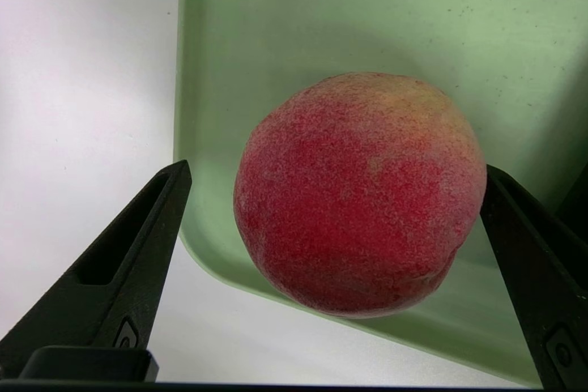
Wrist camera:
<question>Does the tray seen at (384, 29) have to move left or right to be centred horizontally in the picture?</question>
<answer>left</answer>
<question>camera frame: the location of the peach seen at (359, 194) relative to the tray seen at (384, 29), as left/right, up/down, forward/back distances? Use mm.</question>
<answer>left by 17 millimeters, down by 57 millimeters and back by 49 millimeters</answer>
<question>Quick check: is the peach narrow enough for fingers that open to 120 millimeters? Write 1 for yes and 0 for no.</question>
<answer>1</answer>
